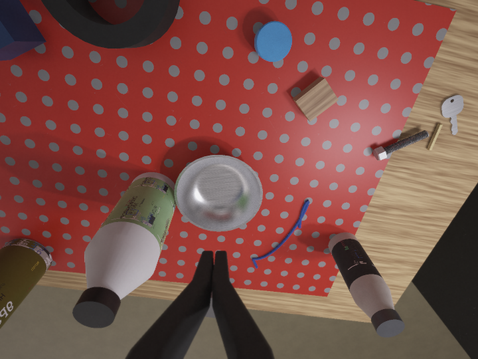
the bottle seen at column 366, row 284 L-R distance from jaws = Right: 16.9 cm.
the block seen at column 315, row 98 L-R distance from jaws = Right: 10.4 cm.
the cylinder seen at column 273, row 41 L-R distance from jaws = Right: 5.2 cm.
the bottle seen at column 125, row 248 L-R distance from jaws = Left: 8.0 cm.
the spot at column 341, row 246 L-R distance from jaws = Right: 16.6 cm.
the bolt L-R distance from jaws = Right: 21.5 cm.
